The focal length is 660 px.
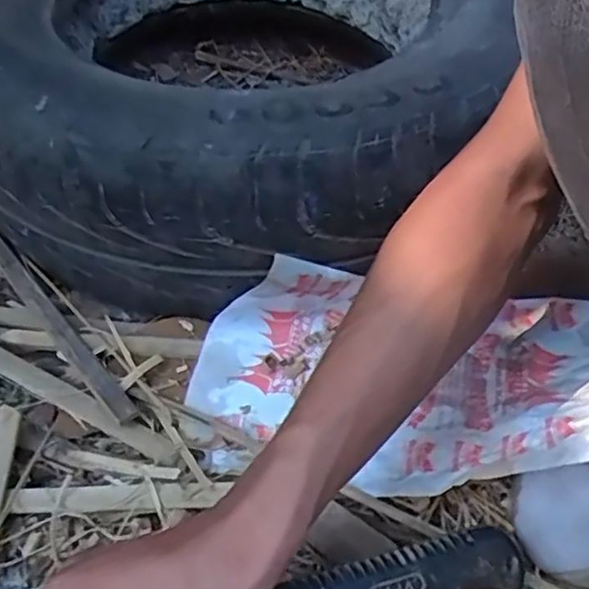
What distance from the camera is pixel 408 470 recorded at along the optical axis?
461mm

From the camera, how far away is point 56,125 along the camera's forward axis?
450 millimetres

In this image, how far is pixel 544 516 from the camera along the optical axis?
1.369 feet

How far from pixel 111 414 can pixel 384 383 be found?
0.822 ft

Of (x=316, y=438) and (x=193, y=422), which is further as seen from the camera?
(x=193, y=422)

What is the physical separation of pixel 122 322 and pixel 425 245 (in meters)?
0.325

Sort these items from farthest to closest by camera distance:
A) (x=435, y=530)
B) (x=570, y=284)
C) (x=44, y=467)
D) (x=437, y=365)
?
(x=570, y=284) → (x=44, y=467) → (x=435, y=530) → (x=437, y=365)

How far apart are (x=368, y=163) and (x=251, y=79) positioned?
1.477ft

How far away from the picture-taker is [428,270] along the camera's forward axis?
35.0cm

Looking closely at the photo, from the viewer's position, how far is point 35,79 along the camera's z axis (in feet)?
1.559

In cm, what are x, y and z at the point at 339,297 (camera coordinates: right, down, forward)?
(3.7, 0.2, 54.1)

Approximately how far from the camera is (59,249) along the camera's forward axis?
0.528 meters

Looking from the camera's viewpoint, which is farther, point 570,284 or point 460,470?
point 570,284

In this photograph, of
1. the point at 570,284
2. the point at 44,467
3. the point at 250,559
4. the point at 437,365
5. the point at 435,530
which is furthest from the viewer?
the point at 570,284

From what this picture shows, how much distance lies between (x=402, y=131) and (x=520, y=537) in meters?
0.274

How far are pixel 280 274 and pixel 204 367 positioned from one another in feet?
0.326

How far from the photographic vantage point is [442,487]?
1.429 feet

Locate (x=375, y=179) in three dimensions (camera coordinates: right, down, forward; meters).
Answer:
(0.057, -0.082, 0.463)

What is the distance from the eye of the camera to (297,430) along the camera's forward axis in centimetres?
31.9

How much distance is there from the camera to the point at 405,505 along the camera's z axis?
0.446 meters

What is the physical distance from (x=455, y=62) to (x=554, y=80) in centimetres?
33.8

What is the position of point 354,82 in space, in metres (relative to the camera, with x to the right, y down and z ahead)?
(0.046, -0.163, 0.498)

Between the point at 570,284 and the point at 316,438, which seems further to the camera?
the point at 570,284
